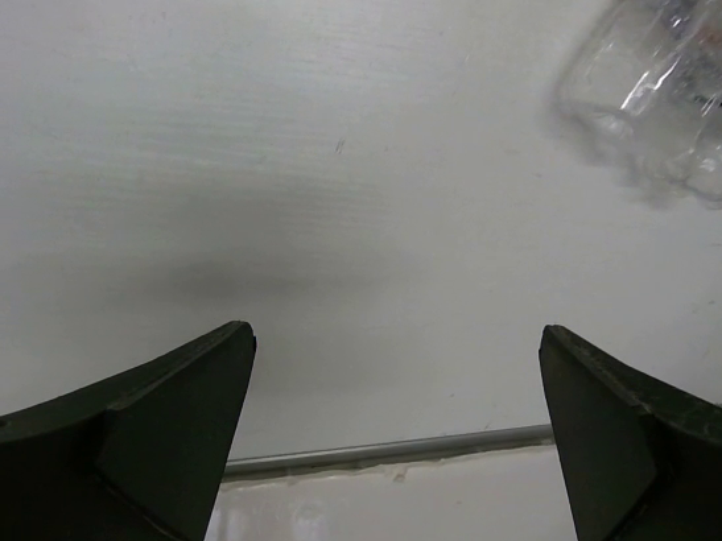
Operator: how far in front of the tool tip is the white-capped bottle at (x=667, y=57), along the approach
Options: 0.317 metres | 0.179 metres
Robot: 0.179 metres
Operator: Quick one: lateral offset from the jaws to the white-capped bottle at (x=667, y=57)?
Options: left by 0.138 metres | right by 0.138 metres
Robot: right by 0.138 metres
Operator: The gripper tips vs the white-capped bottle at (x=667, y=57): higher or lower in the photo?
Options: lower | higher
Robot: lower
